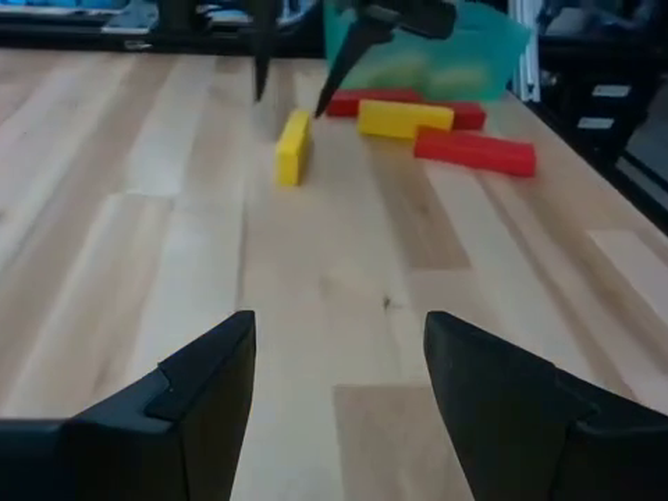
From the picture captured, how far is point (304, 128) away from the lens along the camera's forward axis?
325 millimetres

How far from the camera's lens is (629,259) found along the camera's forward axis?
28.2cm

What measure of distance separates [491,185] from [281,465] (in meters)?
0.25

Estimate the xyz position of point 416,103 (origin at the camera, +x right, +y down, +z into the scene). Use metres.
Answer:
(0.073, -0.132, 0.412)

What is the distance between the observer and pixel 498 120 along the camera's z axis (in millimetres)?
430

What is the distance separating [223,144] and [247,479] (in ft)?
0.85

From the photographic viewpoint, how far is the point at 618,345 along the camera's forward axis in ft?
0.74

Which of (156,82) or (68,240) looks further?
(156,82)

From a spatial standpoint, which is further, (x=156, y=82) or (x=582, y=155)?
(x=156, y=82)

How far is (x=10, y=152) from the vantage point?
0.31 metres

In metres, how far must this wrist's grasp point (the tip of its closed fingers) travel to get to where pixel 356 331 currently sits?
0.11

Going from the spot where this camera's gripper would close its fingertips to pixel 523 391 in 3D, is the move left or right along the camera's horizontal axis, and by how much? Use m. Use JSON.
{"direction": "right", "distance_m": 0.026}

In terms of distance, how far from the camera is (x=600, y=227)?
306 mm

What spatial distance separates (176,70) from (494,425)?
0.48 meters

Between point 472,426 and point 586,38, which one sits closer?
point 472,426

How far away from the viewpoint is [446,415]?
95 millimetres

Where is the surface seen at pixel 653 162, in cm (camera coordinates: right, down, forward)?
(146.8, -40.8, 217.5)

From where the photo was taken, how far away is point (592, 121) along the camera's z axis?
605 millimetres

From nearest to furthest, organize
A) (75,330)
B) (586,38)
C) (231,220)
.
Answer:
1. (75,330)
2. (231,220)
3. (586,38)

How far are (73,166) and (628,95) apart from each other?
63.3 cm

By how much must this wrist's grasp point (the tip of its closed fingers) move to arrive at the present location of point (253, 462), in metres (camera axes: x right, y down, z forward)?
(-0.032, 0.058, 0.053)

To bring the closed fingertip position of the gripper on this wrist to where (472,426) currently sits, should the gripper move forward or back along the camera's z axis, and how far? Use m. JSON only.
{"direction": "back", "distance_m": 0.025}

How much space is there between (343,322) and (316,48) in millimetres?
405

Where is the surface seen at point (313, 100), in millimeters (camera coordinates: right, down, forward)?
(-20, -143, 432)

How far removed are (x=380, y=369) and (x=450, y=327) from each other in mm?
111

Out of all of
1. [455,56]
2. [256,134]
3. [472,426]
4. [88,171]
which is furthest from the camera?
[455,56]

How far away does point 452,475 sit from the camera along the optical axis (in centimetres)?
16.8
